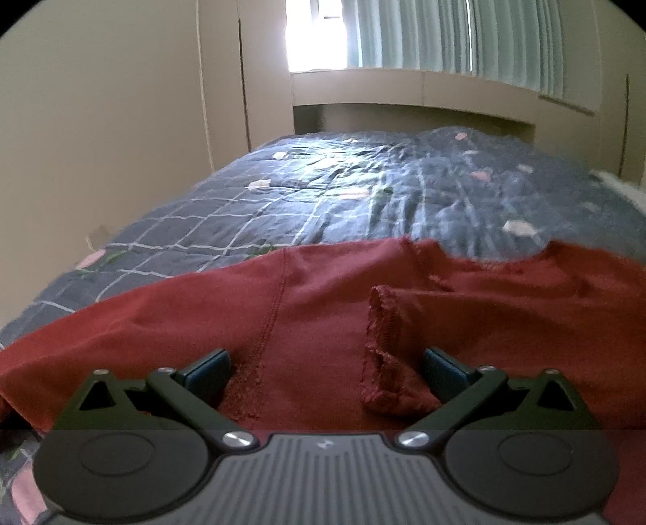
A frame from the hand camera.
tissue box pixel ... not in frame
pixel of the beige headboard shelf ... (404, 93)
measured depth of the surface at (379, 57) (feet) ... 5.1
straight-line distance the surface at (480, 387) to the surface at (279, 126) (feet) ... 5.7
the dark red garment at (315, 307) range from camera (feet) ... 0.6
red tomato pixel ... no red tomato visible
